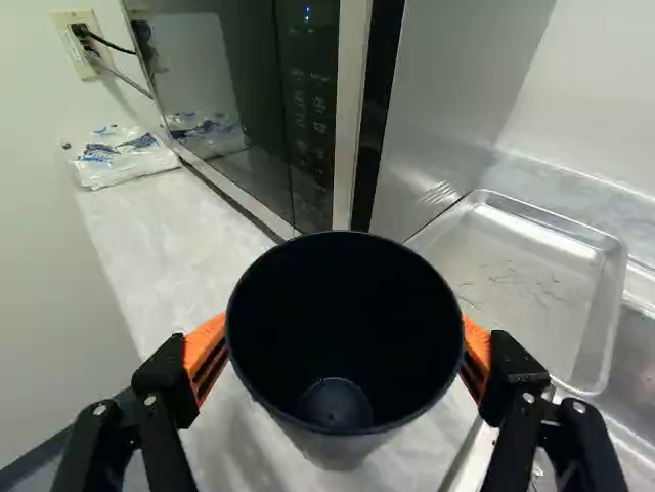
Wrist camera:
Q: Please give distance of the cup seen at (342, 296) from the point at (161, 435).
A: They're about 10.0 cm apart.
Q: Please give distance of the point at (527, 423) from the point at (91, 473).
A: They're about 15.8 cm apart.
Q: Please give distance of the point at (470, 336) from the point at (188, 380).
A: They're about 14.2 cm apart.
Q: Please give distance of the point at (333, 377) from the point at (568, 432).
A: They're about 14.4 cm apart.
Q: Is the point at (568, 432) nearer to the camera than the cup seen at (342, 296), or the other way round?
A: Pretty sure it's the point at (568, 432).
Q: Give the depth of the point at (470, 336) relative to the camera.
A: 12.9 cm from the camera.
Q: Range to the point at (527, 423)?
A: 9.3 cm from the camera.
